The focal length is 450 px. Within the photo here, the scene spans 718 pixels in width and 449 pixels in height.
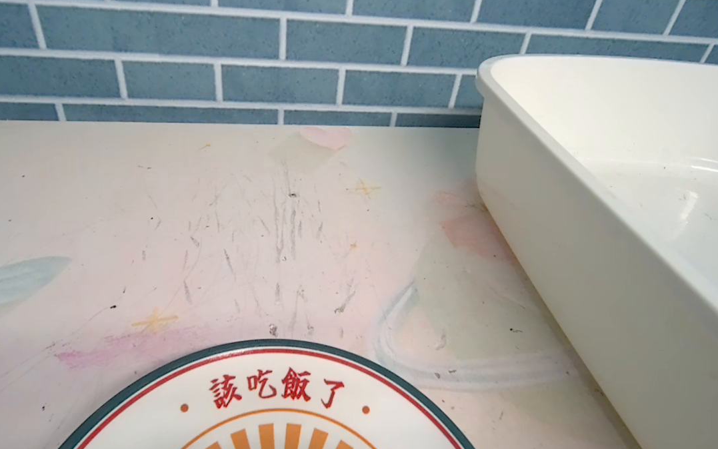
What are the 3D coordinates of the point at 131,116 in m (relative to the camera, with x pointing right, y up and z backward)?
(-0.233, 0.101, -0.442)

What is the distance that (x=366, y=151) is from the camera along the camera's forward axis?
0.43 m

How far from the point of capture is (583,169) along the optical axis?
22.5cm

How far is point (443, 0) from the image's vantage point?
17.75 inches

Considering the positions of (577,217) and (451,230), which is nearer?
(577,217)

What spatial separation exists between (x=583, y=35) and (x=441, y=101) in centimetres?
15.4

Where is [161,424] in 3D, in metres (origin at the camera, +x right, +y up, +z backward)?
(-0.087, -0.082, -0.184)

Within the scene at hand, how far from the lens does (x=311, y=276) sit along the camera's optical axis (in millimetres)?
285

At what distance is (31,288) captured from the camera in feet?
0.81

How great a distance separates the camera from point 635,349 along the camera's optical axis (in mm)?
201

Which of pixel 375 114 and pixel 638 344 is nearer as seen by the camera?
pixel 638 344

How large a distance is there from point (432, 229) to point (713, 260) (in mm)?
204

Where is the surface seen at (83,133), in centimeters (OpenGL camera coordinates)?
(-25.0, 7.5, -38.9)

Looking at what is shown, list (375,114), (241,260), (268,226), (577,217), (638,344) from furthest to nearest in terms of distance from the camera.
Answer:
(375,114) > (268,226) > (241,260) > (577,217) > (638,344)

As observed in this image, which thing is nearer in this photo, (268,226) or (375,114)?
(268,226)

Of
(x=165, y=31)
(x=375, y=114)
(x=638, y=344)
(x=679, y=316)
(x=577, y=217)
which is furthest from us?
(x=375, y=114)

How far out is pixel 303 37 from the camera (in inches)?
17.33

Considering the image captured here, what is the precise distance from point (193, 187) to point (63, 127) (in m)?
0.16

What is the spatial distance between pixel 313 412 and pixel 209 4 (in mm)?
355

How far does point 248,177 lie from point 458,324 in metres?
0.20

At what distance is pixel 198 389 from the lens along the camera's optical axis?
197 millimetres

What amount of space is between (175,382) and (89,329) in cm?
7.2

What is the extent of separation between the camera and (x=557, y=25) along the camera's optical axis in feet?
1.60
